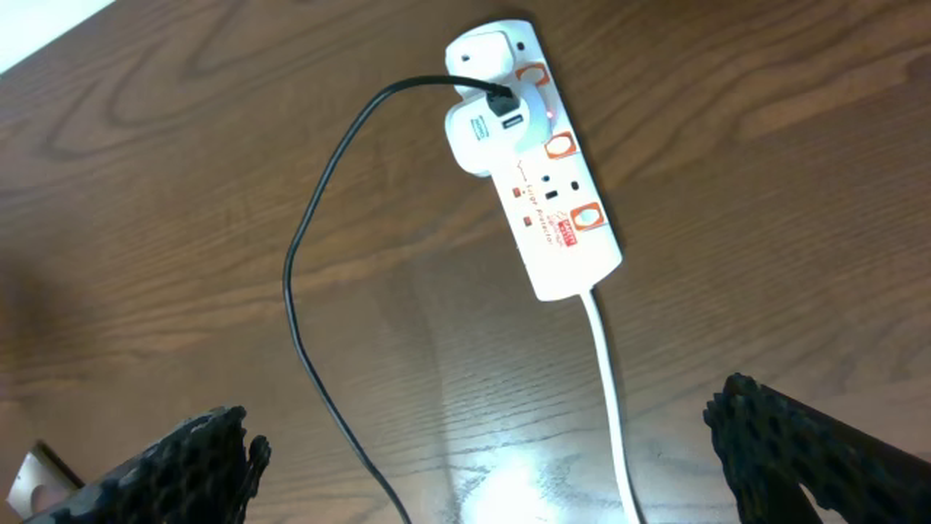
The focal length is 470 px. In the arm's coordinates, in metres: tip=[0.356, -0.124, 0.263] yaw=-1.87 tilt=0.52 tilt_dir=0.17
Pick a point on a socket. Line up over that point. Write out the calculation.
Socket: pixel (541, 175)
Spot straight below the gripper: (554, 317)
Error right in the image ≈ -0.008 m
Error up in the image ≈ 0.103 m
Image right, in the arm's axes = (cos(yaw), sin(yaw)) = (cos(-1.87), sin(-1.87)) = (-0.295, -0.956)
Image up, in the arm's axes = (-sin(yaw), cos(yaw)) = (0.956, -0.295)
Move = error right × image right + error up × image up = -0.008 × (-0.295, -0.956) + 0.103 × (0.956, -0.295) = (0.101, -0.023) m
Goal = tip + move = (0.356, -0.124) + (0.101, -0.023) = (0.457, -0.147) m
Length of the move = √(0.101² + (-0.023)²) = 0.104 m
Lined up before moving (within 0.02 m)? 0.104 ≥ 0.02, so no
